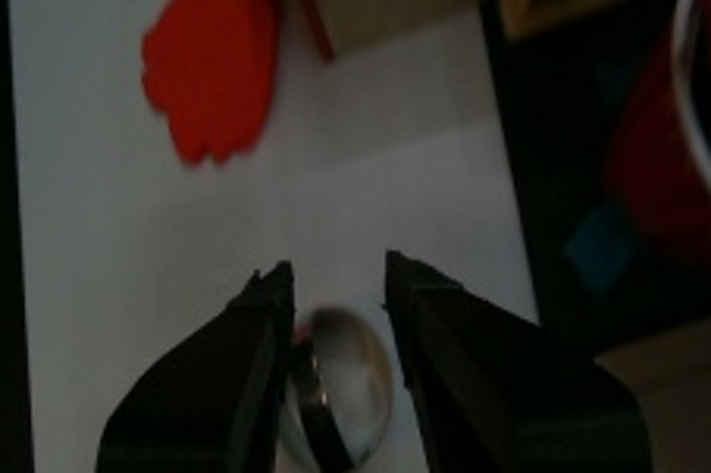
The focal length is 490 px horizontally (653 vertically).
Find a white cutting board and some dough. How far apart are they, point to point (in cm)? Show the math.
White cutting board: at (101, 292), depth ≈ 26.1 cm
Dough: at (220, 64), depth ≈ 26.2 cm
Difference across the image ≈ 11.2 cm
Depth difference = 26.2 - 26.1 = 0.1 cm
Total distance = √(difference across the image² + depth difference²) = √(11.2² + 0.1²) = 11.2 cm
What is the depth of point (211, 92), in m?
0.261
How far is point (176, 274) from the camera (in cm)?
25.5
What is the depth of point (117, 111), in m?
0.273
